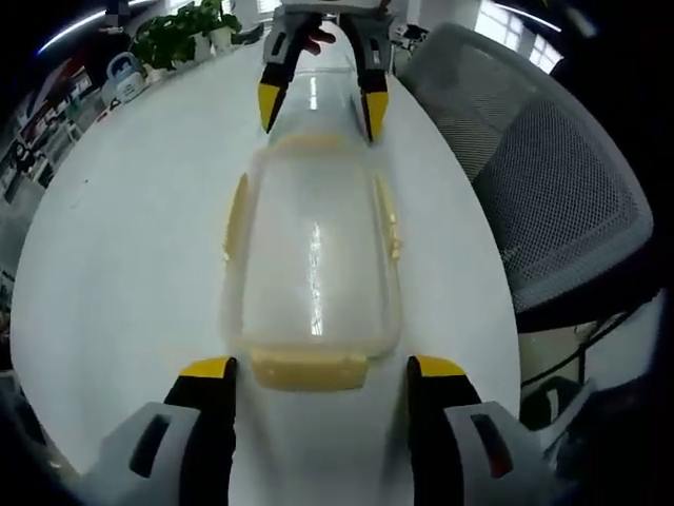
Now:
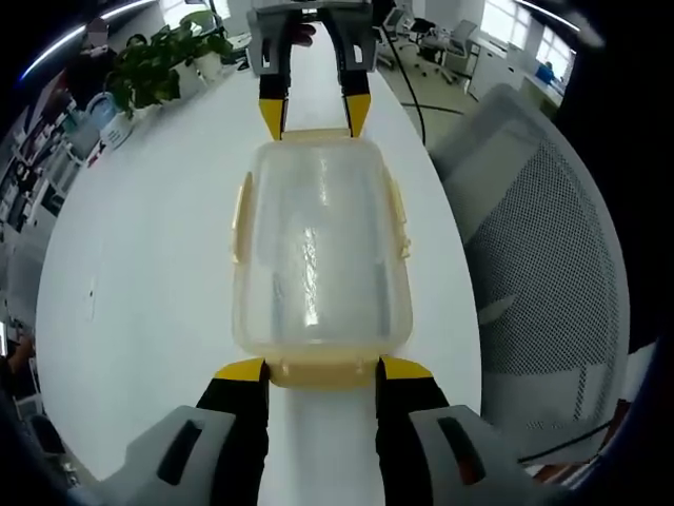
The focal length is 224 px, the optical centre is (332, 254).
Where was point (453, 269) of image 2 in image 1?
[419, 118]
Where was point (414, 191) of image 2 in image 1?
hidden
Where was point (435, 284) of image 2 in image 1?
[404, 121]
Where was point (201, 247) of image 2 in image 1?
[210, 114]
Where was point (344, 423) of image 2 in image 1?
[323, 200]
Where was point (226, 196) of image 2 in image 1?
[236, 92]
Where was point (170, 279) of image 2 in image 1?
[175, 136]
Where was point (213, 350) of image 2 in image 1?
[198, 161]
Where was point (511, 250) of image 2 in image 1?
[467, 109]
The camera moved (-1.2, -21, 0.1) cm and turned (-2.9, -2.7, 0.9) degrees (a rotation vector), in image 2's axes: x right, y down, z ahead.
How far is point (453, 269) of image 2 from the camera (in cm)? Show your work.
Same point in image 1: (419, 118)
Lens distortion: too large to triangulate
Depth by eye ≈ 22.4 cm
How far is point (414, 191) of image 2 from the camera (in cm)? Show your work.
Same point in image 1: hidden, so can't triangulate
Depth by eye ≈ 26.6 cm
